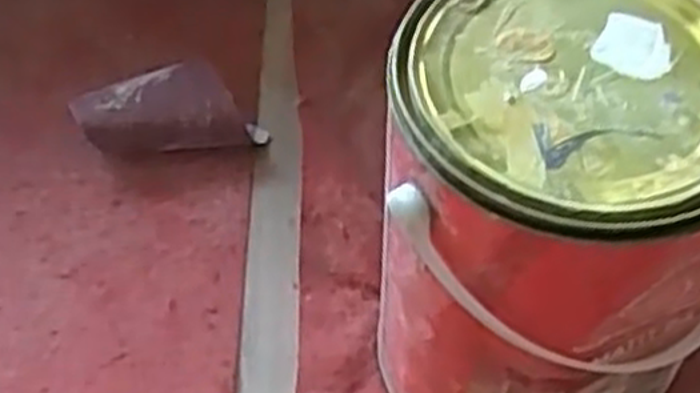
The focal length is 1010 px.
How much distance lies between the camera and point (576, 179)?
16.17 inches

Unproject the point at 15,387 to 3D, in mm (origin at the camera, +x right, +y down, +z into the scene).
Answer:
(-201, 114, 623)

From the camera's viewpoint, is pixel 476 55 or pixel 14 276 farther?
pixel 14 276

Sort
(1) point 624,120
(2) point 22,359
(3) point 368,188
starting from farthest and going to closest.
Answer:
(3) point 368,188 > (2) point 22,359 > (1) point 624,120

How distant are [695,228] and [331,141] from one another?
0.352m

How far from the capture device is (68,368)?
62.9 centimetres

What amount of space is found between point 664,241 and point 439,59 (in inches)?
4.97

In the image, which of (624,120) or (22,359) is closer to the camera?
(624,120)

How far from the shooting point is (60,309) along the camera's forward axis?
654 millimetres

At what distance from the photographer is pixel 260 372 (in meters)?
0.626

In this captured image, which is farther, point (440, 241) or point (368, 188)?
point (368, 188)

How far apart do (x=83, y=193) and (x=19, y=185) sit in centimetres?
4.4

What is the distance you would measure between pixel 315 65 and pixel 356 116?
0.212ft

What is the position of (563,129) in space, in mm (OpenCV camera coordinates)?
(92, -29, 429)

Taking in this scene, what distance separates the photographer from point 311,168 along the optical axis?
0.682m

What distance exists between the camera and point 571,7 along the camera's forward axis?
47.6 centimetres

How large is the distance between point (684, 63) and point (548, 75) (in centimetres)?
6.4

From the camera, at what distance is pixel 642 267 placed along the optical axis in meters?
0.418

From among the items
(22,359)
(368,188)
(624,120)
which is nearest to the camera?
(624,120)

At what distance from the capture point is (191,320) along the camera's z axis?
25.70 inches

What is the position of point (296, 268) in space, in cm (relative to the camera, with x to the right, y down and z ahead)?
(-3.5, 4.7, 67.4)

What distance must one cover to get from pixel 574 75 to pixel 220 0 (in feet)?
1.494

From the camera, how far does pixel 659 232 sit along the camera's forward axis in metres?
0.400
